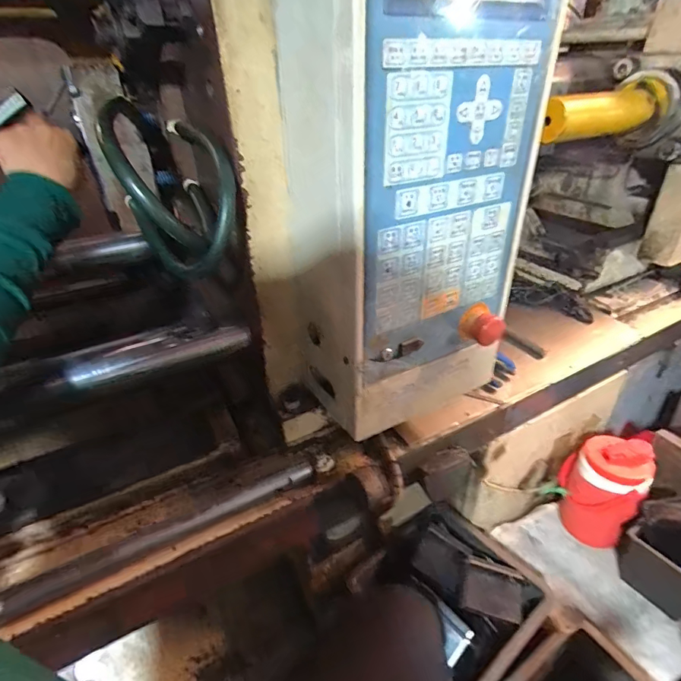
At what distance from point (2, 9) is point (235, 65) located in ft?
2.26

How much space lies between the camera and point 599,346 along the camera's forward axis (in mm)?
849

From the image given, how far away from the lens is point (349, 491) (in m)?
0.60

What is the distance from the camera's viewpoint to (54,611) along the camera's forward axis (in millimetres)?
448

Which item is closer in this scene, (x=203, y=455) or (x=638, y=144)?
(x=203, y=455)

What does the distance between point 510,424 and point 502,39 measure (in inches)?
23.41

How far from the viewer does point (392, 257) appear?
42.7 centimetres

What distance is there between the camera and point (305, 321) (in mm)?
541

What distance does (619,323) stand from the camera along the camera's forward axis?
917mm

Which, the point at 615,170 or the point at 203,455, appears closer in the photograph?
the point at 203,455

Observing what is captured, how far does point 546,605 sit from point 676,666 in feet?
0.69

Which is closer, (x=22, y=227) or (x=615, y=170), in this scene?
(x=22, y=227)

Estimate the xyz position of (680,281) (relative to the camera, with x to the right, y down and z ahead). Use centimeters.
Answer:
(83.5, -14.5, 106.8)

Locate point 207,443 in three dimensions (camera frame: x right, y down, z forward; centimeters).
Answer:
(-18.9, 14.7, 62.0)

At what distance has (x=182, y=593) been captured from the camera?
1.683ft

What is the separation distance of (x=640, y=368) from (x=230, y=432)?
0.89m

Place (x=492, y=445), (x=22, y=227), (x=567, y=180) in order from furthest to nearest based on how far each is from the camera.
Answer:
1. (x=567, y=180)
2. (x=492, y=445)
3. (x=22, y=227)

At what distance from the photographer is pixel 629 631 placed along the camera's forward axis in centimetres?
74.7

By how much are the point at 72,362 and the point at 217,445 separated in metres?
0.21

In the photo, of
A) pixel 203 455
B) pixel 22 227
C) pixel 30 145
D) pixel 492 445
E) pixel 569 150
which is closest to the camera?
pixel 22 227

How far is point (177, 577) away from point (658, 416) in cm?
117.2

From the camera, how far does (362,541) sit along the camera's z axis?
0.82 m

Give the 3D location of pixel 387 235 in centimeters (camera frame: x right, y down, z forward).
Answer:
(4.4, -10.0, 41.2)
